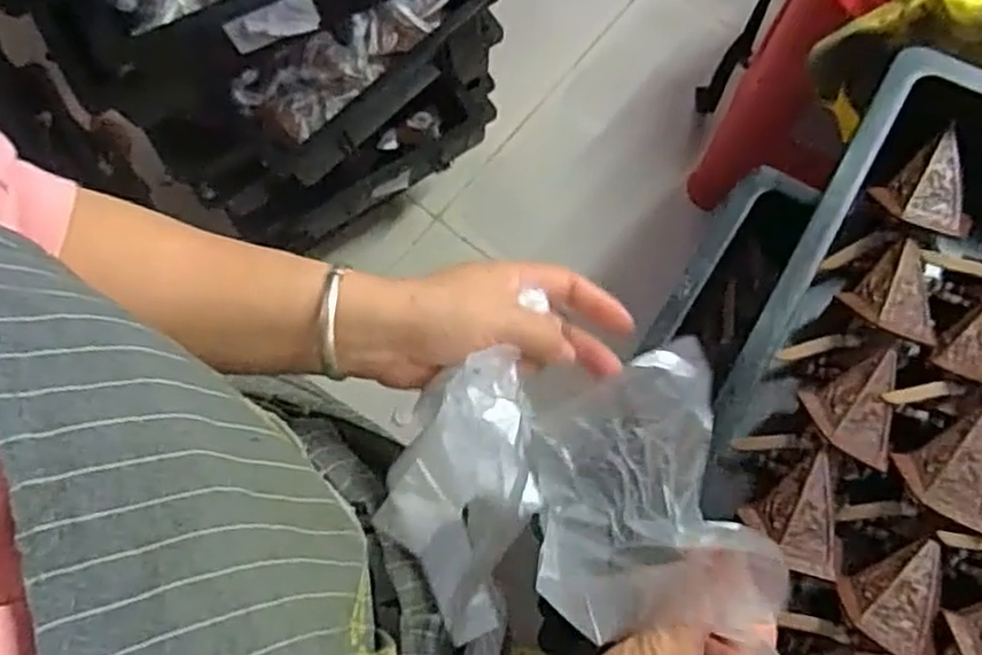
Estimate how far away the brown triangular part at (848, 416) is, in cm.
49.7
